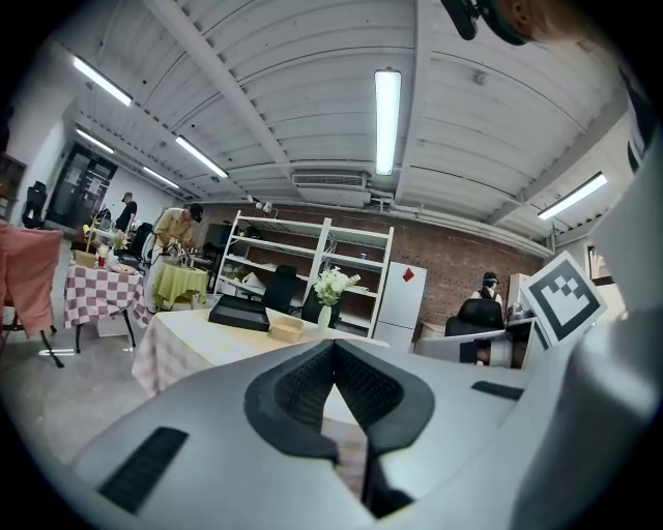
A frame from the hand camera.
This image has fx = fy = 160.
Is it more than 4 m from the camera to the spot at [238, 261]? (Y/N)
N.
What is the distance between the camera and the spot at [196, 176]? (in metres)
3.20
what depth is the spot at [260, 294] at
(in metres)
2.37
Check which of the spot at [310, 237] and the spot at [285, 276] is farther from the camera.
spot at [310, 237]
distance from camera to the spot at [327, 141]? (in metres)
1.88
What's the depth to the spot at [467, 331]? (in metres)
0.91
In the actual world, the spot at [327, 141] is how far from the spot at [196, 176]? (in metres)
4.01
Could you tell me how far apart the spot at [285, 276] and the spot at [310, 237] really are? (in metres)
1.20
